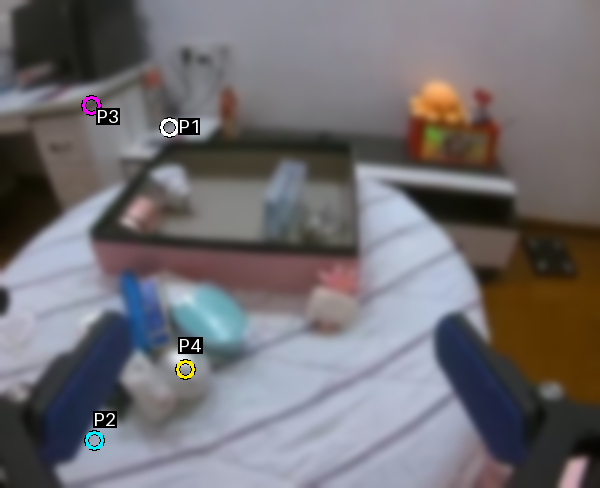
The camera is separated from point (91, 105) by 104.5 centimeters.
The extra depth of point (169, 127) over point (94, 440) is 120.5 centimeters.
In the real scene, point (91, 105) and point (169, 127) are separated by 41.4 centimeters, point to point.
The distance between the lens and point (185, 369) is 24.5 centimeters.
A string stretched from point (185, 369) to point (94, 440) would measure 10.1 centimeters.
